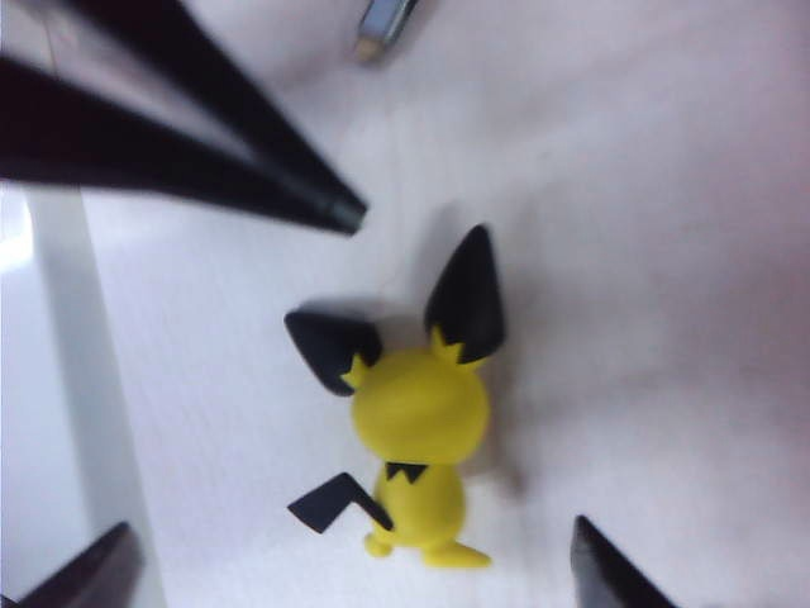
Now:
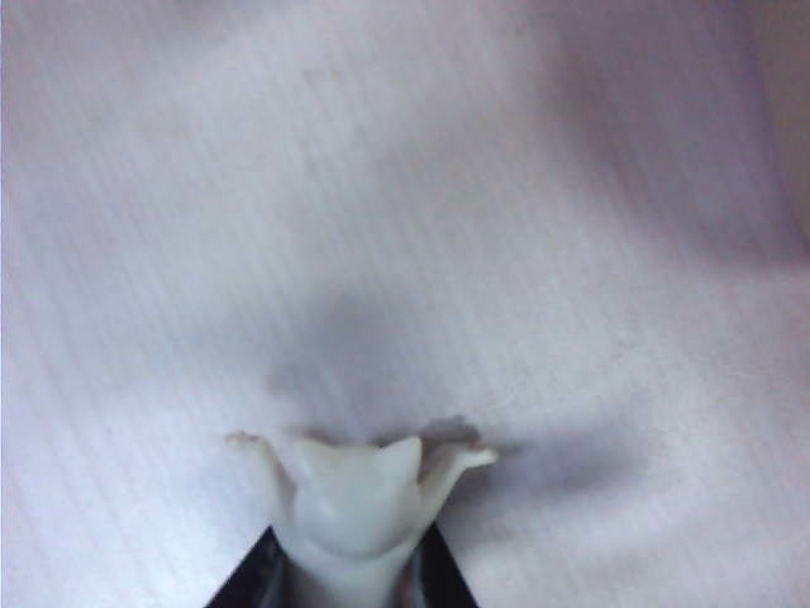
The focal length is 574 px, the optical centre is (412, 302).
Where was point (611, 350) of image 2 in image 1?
out of view
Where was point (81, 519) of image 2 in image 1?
out of view
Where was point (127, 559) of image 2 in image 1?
out of view
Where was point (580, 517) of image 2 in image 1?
out of view
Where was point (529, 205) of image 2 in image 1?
out of view
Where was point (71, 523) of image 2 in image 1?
out of view
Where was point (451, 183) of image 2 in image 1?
out of view
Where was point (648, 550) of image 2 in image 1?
out of view
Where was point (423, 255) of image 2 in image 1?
out of view
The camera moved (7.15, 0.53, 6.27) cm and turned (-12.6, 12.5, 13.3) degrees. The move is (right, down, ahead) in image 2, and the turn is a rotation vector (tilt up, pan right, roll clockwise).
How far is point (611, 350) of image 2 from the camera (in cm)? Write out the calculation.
In image 1: out of view, so can't triangulate
Depth by eye ≈ 9.4 cm
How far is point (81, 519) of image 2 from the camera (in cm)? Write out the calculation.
In image 1: out of view, so can't triangulate
Depth by eye ≈ 9.9 cm
